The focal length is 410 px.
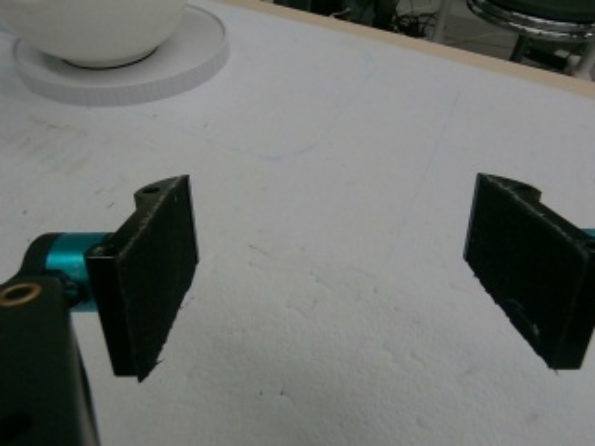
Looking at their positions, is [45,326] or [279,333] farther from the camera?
[279,333]

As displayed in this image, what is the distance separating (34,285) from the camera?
70 millimetres

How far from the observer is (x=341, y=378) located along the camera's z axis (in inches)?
6.29

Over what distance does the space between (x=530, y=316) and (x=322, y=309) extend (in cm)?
10.4

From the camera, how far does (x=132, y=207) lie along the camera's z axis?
0.220 m

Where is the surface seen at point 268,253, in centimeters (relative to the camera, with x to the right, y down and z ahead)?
(-1.4, 1.5, 20.1)

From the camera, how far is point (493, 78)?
329mm

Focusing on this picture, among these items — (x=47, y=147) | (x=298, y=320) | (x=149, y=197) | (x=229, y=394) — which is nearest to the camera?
(x=149, y=197)

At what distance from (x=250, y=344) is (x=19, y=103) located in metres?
0.253

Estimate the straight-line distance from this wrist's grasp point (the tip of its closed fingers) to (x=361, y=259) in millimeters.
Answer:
92

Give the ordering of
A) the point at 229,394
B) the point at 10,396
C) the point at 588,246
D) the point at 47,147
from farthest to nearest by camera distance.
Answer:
the point at 47,147
the point at 229,394
the point at 588,246
the point at 10,396

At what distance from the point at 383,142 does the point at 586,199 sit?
0.123 meters

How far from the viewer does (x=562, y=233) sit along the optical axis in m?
0.078

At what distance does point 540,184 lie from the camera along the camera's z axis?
0.793 feet

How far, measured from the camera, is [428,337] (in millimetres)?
173

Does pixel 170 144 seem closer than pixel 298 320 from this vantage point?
No

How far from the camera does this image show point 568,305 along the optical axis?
76 millimetres

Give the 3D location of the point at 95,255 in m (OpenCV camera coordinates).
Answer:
(-0.037, 0.006, 0.074)

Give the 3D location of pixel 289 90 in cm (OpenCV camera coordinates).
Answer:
(-0.6, -10.1, 30.7)

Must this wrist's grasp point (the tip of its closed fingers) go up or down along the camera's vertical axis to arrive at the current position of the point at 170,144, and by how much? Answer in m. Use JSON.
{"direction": "up", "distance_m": 0.057}

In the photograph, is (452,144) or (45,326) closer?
(45,326)

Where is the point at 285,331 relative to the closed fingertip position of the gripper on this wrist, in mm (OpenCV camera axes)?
(-14, 40, 60)

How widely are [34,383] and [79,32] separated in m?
0.272

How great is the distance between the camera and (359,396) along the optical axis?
15.5 centimetres

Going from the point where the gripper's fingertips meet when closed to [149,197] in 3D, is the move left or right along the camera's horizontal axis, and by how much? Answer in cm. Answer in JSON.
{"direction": "left", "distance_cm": 4.4}

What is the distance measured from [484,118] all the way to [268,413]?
24.9cm

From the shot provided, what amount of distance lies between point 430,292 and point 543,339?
10.7cm
